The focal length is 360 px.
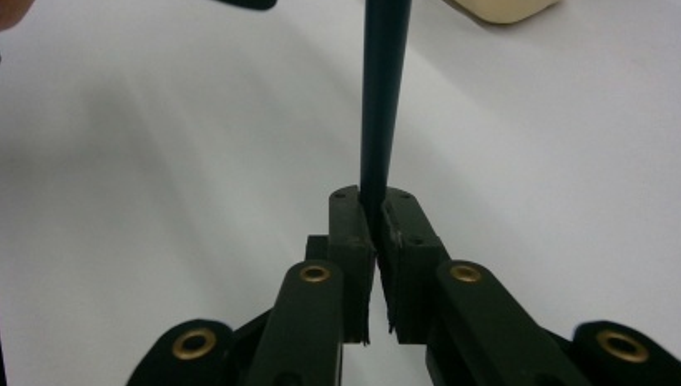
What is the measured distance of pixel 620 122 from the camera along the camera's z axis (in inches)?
7.67

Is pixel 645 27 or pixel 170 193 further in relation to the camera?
pixel 645 27

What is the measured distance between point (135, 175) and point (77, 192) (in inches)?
1.10

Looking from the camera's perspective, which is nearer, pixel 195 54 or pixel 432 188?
pixel 432 188

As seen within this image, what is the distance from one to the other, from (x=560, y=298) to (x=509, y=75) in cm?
13.2

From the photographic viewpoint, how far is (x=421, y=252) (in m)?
0.07

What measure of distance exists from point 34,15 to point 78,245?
19.4 centimetres

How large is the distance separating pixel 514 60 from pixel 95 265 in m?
0.25

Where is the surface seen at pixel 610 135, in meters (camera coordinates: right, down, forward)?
(0.142, -0.030, 0.190)

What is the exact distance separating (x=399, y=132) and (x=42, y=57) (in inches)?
8.98

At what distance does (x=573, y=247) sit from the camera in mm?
158

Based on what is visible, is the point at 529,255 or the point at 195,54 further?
the point at 195,54

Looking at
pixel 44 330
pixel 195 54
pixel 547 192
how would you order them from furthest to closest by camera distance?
1. pixel 195 54
2. pixel 547 192
3. pixel 44 330

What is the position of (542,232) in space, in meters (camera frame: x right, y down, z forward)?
(0.090, 0.018, 0.162)

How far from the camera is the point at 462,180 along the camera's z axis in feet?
0.58

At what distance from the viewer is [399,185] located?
0.17 meters

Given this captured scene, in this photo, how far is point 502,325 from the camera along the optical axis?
0.06 metres

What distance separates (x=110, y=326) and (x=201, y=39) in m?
0.18

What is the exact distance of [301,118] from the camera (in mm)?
197

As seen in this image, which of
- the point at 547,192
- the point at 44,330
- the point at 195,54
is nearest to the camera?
the point at 44,330

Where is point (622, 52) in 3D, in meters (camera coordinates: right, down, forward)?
(0.175, -0.087, 0.224)

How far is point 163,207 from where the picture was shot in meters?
0.17

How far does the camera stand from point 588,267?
153 millimetres
